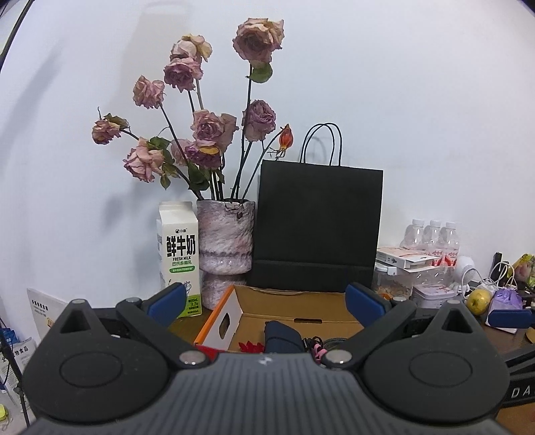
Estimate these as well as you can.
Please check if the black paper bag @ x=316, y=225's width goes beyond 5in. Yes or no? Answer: Yes.
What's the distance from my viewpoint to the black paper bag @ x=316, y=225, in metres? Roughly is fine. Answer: 0.49m.
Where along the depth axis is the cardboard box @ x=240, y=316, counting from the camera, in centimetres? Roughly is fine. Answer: 49cm.
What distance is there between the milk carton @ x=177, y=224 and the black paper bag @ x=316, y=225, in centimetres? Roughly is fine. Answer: 27cm.
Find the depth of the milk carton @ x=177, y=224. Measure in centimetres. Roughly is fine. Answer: 44cm.
